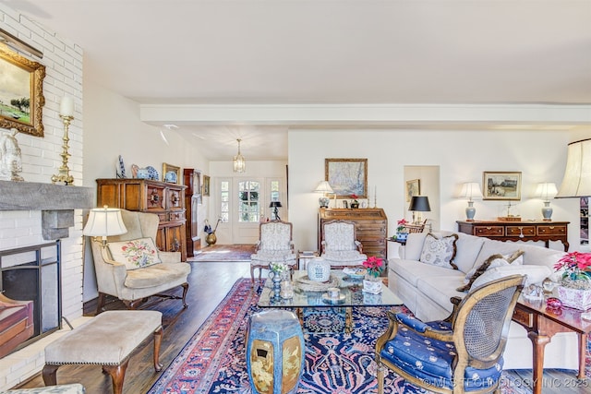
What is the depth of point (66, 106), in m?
2.457
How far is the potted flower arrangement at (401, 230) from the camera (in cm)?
461.3
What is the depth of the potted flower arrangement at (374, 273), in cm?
285.0
